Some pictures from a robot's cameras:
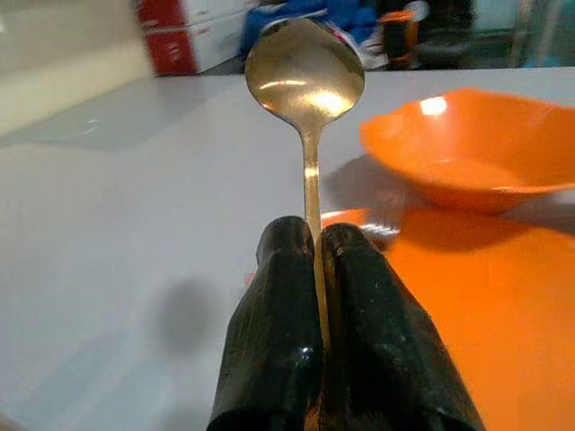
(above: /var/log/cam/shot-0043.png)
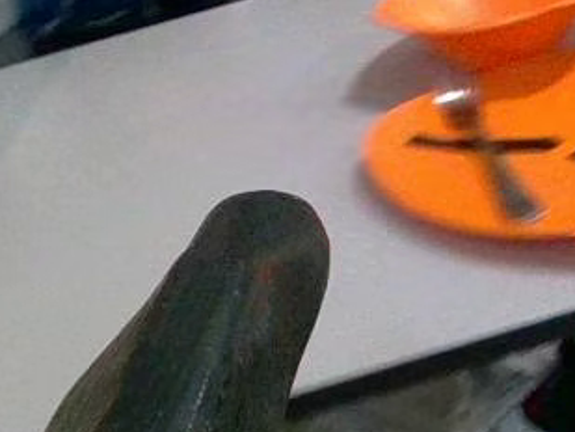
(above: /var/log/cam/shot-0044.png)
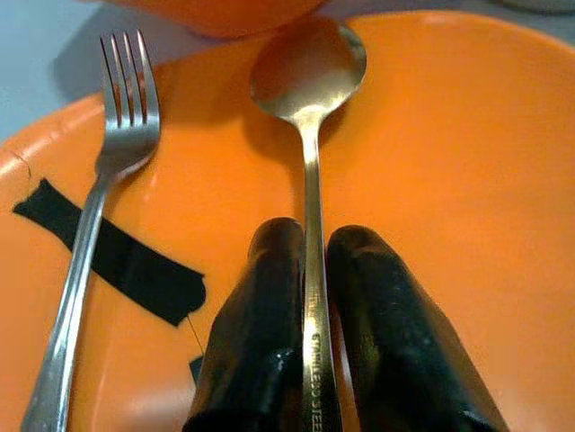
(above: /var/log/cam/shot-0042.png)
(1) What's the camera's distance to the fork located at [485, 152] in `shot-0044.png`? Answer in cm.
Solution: 43.2 cm
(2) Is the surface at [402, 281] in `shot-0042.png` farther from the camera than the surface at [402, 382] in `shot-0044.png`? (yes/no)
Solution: no
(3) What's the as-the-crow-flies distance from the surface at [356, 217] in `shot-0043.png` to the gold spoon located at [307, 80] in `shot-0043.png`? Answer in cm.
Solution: 17.8 cm
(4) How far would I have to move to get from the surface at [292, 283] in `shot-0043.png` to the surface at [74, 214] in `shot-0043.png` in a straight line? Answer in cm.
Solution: 38.0 cm
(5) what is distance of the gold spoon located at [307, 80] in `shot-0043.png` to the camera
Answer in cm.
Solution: 12.4 cm
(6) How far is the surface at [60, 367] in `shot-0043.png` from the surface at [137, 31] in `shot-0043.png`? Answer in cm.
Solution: 86.0 cm
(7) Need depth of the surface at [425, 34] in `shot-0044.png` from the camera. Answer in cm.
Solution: 49.9 cm
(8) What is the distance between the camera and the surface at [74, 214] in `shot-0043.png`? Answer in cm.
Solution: 37.6 cm
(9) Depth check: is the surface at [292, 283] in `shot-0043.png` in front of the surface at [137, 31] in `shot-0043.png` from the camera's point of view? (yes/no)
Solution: yes
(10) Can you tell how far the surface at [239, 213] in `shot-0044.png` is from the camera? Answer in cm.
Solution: 9.6 cm
